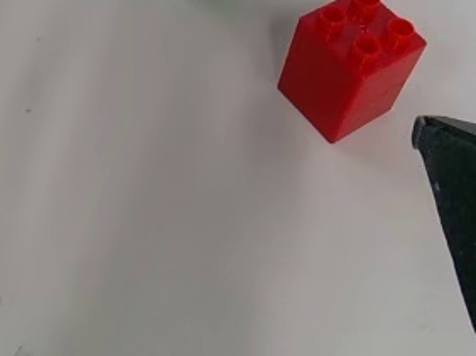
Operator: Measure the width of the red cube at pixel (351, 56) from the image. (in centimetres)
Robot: 4.6 centimetres
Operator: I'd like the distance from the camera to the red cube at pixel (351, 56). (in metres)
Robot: 0.209 metres
